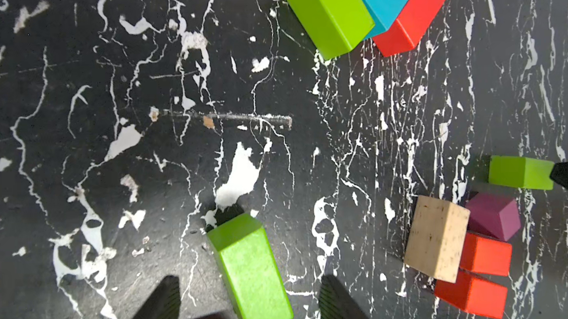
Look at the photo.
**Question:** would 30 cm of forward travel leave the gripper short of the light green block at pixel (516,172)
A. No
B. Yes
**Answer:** A

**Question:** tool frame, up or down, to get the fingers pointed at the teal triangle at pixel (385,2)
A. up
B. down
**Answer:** A

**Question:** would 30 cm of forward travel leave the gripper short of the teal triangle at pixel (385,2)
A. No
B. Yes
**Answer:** A

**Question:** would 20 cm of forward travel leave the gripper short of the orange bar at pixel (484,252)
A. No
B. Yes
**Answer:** A

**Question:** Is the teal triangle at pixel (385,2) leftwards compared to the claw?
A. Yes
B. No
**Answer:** B

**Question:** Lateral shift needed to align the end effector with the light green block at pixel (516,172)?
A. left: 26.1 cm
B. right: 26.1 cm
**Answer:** B

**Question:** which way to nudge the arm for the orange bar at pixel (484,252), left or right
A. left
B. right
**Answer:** B

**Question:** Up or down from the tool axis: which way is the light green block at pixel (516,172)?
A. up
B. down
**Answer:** B

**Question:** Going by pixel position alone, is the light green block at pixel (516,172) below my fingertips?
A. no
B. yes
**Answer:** A

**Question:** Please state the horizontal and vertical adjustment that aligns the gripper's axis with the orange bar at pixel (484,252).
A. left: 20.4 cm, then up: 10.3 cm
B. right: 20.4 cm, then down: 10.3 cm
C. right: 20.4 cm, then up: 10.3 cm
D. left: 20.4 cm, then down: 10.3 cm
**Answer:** B

